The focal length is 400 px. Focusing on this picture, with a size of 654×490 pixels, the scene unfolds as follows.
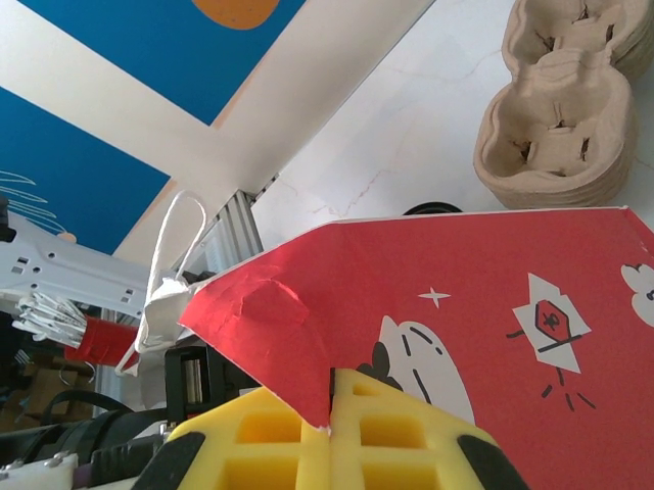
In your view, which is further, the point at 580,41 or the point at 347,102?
the point at 347,102

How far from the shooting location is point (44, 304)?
0.776 meters

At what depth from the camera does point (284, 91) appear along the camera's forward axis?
0.718m

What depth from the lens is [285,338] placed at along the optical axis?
0.269 ft

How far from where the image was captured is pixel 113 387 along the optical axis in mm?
868

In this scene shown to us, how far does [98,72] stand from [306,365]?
2.254 feet

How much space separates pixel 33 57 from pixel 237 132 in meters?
0.313

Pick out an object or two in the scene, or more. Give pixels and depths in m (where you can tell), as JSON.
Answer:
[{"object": "cup carriers", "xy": [557, 133], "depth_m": 0.340}, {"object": "red bag", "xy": [491, 306]}]

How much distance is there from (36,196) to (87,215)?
0.085 m

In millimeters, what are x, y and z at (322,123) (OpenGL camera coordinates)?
(-5, 218, -716)

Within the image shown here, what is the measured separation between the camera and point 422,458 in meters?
0.059

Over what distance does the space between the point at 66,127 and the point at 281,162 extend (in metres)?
0.370

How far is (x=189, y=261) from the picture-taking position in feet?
2.805

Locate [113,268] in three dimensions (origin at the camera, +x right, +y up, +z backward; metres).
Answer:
(-0.235, -0.027, -0.444)

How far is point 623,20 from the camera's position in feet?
0.985

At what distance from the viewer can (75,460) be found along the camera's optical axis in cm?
14.4

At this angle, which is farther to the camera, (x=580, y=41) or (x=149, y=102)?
(x=149, y=102)

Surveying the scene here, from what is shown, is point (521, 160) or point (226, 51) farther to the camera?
point (226, 51)
